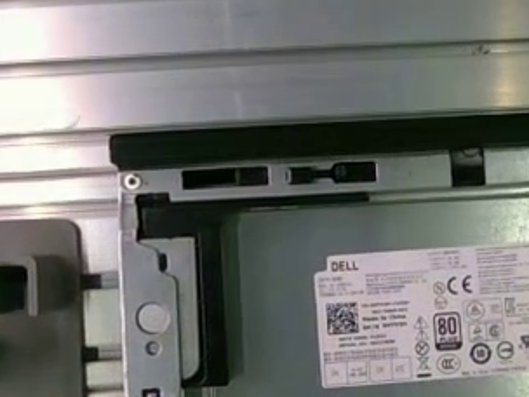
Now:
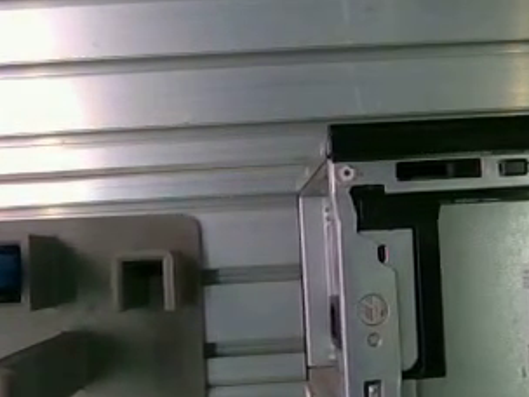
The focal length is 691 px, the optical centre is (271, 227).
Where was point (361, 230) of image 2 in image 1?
[141, 239]
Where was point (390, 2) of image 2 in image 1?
[272, 7]
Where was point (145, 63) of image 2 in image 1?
[26, 68]
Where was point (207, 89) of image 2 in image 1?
[88, 94]
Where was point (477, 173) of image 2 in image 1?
[264, 181]
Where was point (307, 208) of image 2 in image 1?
hidden
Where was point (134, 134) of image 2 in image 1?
[15, 139]
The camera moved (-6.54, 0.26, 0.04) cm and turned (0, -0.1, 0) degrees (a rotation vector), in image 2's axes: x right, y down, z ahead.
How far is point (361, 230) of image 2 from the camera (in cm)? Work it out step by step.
In image 1: (141, 239)
Lens distortion: small
With the camera's turn undone = (141, 239) rotated by (0, 0.1, 0) degrees = (142, 239)
Disparity in x = 142 − 361 = -219 px
Pixels from centre = 142 − 271 = -129 px
Depth = (focal length × move right − pixels from centre × move ahead) / disparity = (691 × (-6.54) − (-129) × 0.04) / (-219) = (-4519.14 − (-5.16)) / (-219) = -4513.98 / (-219) = 20.6 cm
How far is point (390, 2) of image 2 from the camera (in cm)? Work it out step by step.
In image 1: (272, 7)
Lens distortion: small
With the camera's turn undone = (272, 7) rotated by (0, 0.1, 0) degrees = (273, 7)
Disparity in x = 273 − 390 = -117 px
Pixels from centre = 273 − 271 = 2 px
Depth = (focal length × move right − pixels from centre × move ahead) / disparity = (691 × (-6.54) − 2 × 0.04) / (-117) = (-4519.14 − 0.08) / (-117) = -4519.22 / (-117) = 38.6 cm
